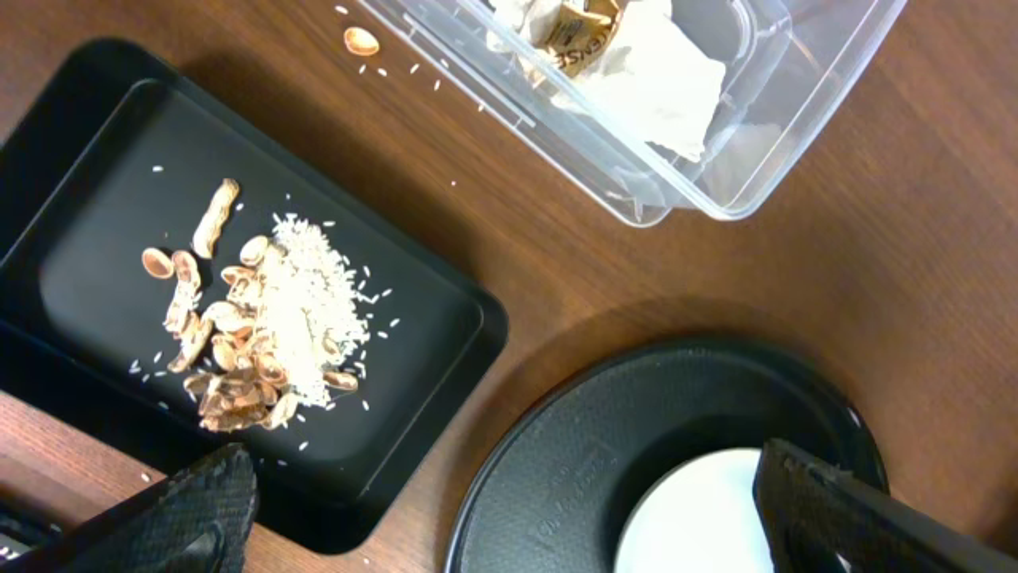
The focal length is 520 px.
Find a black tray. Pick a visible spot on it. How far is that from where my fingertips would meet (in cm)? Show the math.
Where the fingertips would meet: at (505, 470), depth ≈ 9.5 cm
Black tray: at (121, 120), depth ≈ 29.4 cm
Forward = object depth - fingertip depth = 29.4 - 9.5 = 19.9 cm
Right of the fingertips ≈ -22.3 cm
Down from the fingertips ≈ -13.0 cm
Total distance = sqrt(forward^2 + right^2 + down^2) = sqrt(19.9^2 + (-22.3)^2 + (-13.0)^2) = 32.6 cm
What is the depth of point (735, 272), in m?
0.386
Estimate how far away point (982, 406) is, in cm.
45.0
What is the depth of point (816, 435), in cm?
41.1
